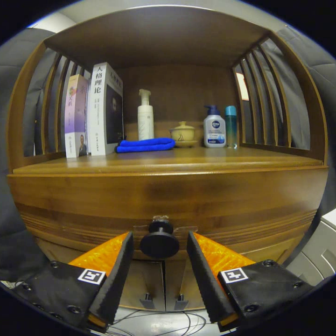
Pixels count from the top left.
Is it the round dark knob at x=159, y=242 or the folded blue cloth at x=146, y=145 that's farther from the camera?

The folded blue cloth.

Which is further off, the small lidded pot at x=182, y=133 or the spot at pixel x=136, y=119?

The spot at pixel x=136, y=119.

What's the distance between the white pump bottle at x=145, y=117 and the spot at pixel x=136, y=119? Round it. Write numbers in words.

Eleven centimetres.

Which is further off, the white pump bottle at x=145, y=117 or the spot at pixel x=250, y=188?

The white pump bottle at x=145, y=117.

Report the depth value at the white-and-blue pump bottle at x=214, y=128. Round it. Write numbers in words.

Thirty-nine centimetres.

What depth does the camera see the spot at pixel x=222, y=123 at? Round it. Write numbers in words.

Thirty-nine centimetres.

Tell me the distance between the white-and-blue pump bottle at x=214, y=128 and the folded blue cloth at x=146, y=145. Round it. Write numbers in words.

Nineteen centimetres.

